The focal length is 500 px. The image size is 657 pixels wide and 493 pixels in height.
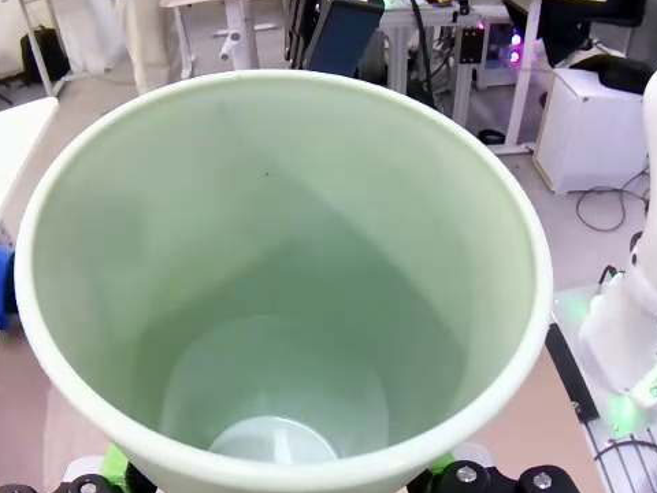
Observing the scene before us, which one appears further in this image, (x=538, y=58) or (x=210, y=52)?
(x=210, y=52)

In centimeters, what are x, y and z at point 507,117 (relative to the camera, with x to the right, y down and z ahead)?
(96.0, -69.9, 249.9)

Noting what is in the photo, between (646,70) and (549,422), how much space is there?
1882 mm

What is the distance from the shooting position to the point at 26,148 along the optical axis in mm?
811

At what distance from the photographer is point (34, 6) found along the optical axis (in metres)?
2.809

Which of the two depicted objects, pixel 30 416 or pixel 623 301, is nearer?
pixel 30 416

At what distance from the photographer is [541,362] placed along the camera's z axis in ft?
1.480

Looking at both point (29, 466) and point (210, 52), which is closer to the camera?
point (29, 466)

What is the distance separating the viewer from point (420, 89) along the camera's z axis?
2.096m

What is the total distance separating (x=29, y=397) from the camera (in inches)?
17.05

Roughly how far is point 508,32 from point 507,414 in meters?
2.745

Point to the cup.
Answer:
[281,296]

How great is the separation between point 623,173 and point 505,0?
3.261ft

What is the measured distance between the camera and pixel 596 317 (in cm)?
59.6

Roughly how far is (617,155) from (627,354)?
5.575 feet

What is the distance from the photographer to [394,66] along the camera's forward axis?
5.835 feet

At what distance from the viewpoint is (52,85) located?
3.070 m

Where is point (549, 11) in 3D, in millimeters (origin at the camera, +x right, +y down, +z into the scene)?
(994, -1058, 1912)
